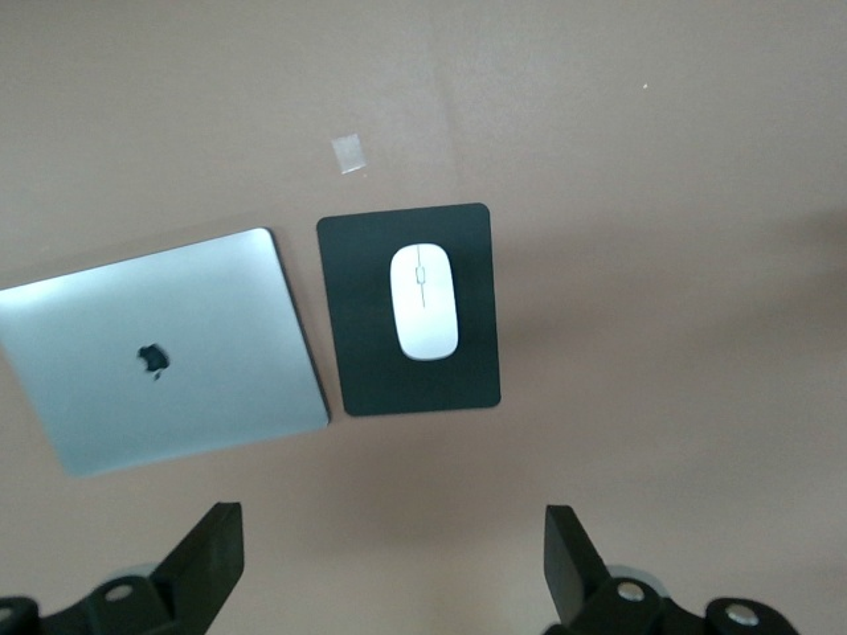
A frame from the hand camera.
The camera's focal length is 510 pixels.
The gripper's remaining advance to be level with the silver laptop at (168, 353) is 35.2 cm.
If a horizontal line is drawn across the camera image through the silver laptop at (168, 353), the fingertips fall below it.
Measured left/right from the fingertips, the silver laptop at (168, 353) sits 25.2 cm to the left.
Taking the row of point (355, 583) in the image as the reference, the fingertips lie above it.
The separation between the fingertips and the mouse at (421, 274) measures 33.0 cm.
